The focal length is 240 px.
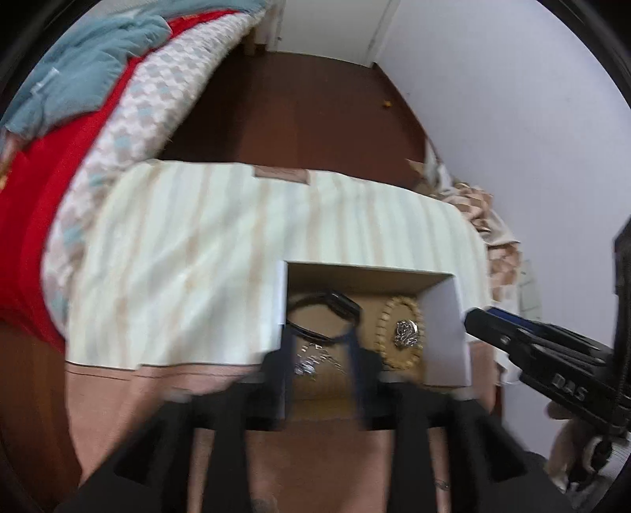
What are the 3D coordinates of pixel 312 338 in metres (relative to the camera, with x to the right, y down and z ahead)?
(-0.004, 0.069, 0.231)

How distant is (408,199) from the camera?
340 millimetres

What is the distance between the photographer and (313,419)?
205 mm

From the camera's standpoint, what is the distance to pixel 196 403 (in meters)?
0.067

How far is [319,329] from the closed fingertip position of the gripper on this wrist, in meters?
0.113

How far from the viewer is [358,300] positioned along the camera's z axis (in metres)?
0.261

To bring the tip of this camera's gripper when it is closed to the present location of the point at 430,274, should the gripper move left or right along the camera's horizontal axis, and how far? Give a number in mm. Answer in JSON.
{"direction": "right", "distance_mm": 111}

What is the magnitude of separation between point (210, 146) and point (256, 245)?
2.830ft

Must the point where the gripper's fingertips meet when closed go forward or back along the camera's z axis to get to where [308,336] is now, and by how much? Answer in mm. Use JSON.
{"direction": "forward", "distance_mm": 98}

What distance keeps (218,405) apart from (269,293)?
0.574ft

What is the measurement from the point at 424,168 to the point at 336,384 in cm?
81.6

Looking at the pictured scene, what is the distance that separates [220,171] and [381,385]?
0.307 meters

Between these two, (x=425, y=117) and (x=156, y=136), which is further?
(x=425, y=117)

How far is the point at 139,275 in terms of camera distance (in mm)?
209

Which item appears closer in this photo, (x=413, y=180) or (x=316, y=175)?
(x=316, y=175)

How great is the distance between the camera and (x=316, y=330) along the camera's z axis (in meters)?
0.239

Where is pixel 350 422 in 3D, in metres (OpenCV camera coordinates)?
(0.035, 0.159, 0.211)

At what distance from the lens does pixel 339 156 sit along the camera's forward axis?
989 mm

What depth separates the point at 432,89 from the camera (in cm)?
98.9

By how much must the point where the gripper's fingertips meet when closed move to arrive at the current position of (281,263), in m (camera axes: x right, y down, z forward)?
(-0.027, -0.038, 0.054)

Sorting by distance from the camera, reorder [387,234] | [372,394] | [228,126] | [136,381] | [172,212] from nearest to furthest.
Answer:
[372,394] → [136,381] → [172,212] → [387,234] → [228,126]

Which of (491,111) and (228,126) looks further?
(228,126)

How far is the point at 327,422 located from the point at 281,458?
6.1 cm

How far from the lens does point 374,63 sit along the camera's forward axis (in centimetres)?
153.9

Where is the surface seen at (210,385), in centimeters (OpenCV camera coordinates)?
(-10.2, 11.2, 19.4)

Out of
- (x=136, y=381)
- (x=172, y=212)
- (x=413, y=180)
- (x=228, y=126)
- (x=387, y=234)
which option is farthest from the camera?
(x=413, y=180)

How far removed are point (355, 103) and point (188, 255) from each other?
145.3cm
